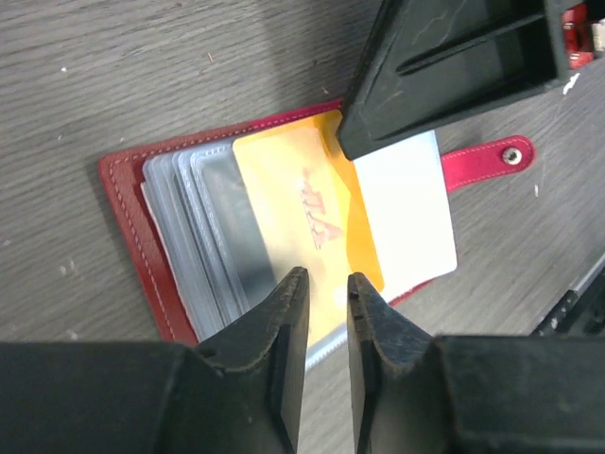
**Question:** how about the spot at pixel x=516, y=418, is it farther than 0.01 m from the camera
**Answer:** Yes.

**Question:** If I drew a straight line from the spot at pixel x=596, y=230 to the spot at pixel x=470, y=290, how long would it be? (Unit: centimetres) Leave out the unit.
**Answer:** 17.6

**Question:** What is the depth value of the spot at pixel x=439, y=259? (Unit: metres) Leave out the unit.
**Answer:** 0.206

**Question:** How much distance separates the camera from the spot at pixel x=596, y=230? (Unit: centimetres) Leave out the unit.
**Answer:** 33.3

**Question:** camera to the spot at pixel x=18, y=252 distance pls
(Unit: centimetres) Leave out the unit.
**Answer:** 13.1

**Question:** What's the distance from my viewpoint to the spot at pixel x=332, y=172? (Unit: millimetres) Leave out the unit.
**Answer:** 165

